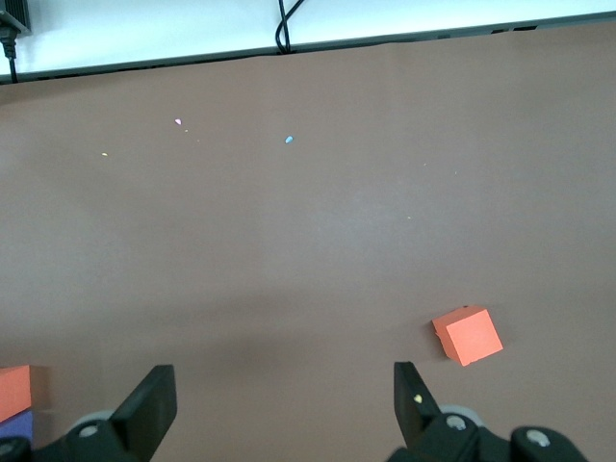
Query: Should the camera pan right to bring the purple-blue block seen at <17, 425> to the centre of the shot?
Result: no
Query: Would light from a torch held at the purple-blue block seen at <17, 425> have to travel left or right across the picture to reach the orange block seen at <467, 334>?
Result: right
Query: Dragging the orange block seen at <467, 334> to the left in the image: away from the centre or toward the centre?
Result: toward the centre
